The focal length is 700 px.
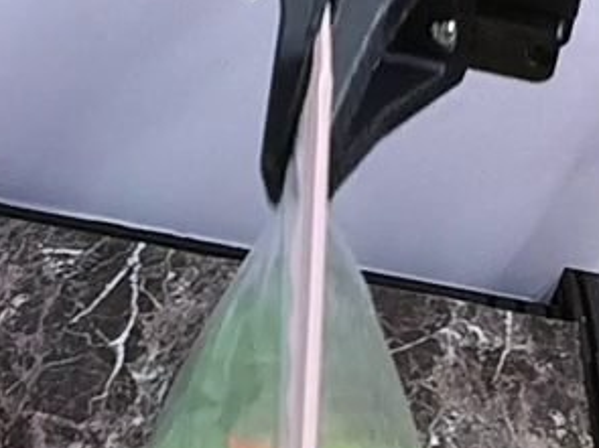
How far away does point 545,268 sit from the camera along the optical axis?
677 mm

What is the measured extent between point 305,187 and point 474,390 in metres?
0.458

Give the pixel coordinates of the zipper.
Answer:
(313, 374)

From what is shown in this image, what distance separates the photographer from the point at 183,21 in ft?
1.939

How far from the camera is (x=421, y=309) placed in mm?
603

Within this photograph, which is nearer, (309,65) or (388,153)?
(309,65)

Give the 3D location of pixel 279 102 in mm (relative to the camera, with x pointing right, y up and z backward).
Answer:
(-4, 23, -131)

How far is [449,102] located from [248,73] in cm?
17.9

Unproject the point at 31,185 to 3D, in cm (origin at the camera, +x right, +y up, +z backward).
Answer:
(-29.0, 4.3, -71.8)

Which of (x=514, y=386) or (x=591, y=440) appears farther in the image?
(x=514, y=386)

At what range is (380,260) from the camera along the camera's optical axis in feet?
2.307

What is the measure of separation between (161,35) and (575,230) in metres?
0.432

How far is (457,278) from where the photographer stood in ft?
2.297

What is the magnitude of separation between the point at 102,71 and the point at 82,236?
157 mm

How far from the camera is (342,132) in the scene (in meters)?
0.135

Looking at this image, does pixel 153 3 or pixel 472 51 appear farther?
pixel 153 3

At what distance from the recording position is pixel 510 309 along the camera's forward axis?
629 millimetres

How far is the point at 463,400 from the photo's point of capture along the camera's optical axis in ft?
1.712
